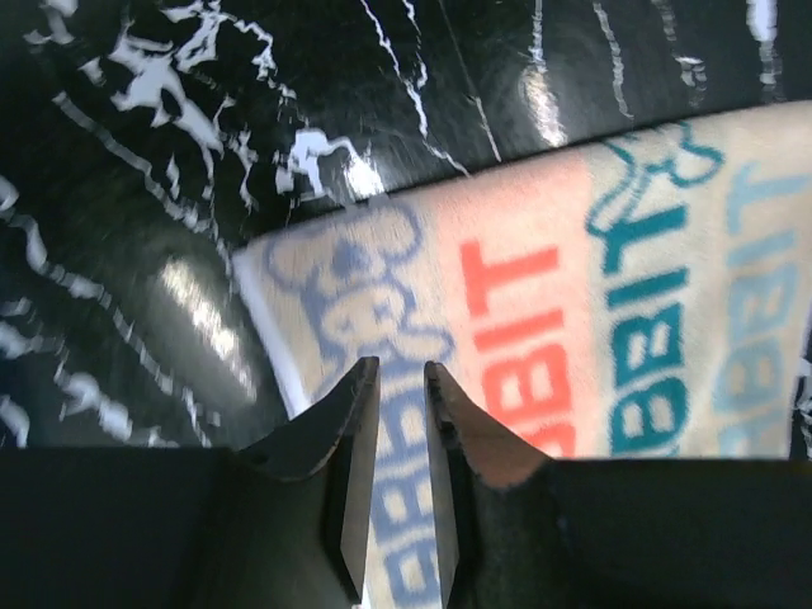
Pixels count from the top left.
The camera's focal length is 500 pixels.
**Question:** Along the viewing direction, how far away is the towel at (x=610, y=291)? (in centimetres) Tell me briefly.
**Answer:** 21.0 cm, roughly.

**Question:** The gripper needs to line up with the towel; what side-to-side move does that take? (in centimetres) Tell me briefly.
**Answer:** Maybe 8.8 cm to the right.

